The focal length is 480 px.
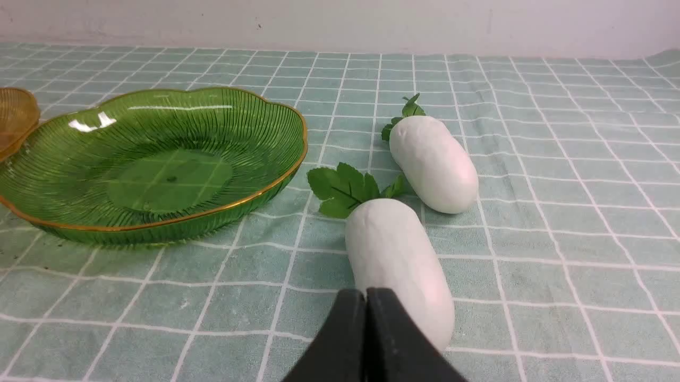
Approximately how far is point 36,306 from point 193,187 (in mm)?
158

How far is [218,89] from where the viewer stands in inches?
20.35

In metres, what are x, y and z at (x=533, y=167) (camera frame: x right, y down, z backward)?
(0.176, -0.031, -0.467)

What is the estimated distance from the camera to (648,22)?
69.0 centimetres

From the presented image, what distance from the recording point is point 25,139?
42.3 cm

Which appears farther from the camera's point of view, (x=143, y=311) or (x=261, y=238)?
(x=261, y=238)

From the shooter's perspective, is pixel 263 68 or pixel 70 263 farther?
pixel 263 68

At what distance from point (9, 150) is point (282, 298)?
278 mm

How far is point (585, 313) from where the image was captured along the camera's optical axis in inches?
12.22

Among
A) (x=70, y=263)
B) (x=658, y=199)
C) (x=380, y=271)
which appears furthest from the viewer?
(x=658, y=199)

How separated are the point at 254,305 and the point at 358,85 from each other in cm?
41.4

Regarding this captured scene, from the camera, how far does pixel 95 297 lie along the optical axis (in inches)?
12.68

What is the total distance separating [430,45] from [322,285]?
535 millimetres

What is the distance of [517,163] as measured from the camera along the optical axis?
1.552 feet

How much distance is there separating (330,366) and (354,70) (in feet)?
2.178

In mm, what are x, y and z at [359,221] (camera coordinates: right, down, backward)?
(6, 14, -316)

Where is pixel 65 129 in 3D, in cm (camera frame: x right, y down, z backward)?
(-26.9, -6.6, -45.6)

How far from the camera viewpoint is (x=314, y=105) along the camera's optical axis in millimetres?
598

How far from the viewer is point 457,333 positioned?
0.974ft

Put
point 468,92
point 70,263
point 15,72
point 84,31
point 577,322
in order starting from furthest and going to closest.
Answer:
1. point 84,31
2. point 15,72
3. point 468,92
4. point 70,263
5. point 577,322

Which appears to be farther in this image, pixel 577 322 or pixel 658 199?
pixel 658 199

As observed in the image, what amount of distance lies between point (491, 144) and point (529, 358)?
275 millimetres

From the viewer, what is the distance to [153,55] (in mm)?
763
